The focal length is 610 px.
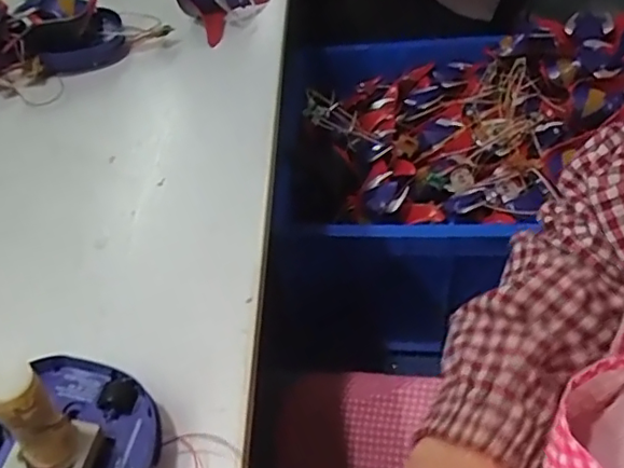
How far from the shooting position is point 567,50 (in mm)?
856

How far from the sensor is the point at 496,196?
0.712 metres

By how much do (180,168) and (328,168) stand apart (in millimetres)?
321

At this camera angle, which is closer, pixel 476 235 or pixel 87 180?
pixel 87 180

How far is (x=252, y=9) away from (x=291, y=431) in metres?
0.487

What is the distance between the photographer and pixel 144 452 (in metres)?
0.327

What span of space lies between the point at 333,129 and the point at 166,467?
1.752 feet

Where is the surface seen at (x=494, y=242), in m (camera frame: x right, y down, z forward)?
(0.187, 0.007, 0.646)

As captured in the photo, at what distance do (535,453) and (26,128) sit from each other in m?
0.506

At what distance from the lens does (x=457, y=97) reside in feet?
2.788

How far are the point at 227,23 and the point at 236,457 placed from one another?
20.53 inches

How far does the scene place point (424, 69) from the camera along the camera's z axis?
3.020ft

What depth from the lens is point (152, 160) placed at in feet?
1.739

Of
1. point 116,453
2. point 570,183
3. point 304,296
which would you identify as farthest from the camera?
point 304,296

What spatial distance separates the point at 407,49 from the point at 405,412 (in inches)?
23.23

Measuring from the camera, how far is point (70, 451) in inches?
12.23

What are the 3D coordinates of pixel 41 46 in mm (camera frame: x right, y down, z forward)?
(-293, -202, 634)

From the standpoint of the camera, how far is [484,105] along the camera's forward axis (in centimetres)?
83.1

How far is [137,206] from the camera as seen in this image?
19.61 inches

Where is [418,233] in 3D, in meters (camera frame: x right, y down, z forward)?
(0.110, -0.001, 0.646)

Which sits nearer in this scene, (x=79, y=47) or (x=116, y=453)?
(x=116, y=453)

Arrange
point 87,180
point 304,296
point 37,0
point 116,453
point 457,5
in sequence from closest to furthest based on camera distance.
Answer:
point 116,453
point 87,180
point 37,0
point 304,296
point 457,5

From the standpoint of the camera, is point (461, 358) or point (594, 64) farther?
point (594, 64)
